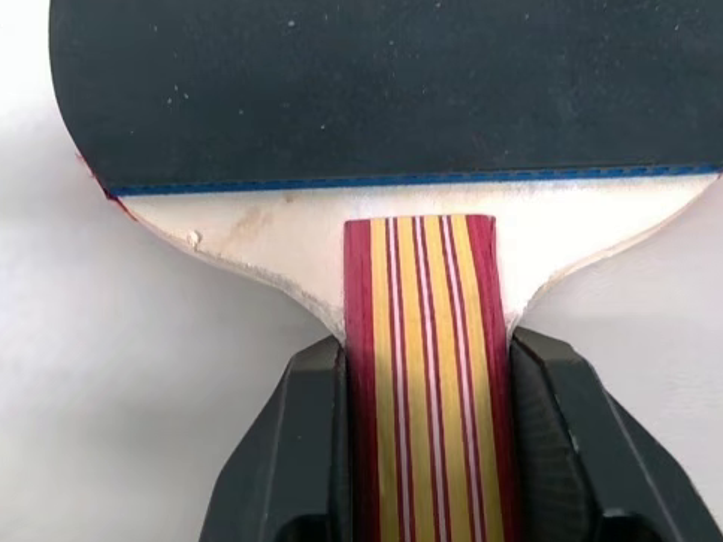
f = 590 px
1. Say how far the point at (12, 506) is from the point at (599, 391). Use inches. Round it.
4 inches
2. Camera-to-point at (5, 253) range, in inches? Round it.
5 inches
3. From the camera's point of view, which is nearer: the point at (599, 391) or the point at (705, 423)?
The point at (599, 391)
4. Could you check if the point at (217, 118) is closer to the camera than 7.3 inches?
Yes
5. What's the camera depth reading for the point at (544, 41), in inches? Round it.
4 inches
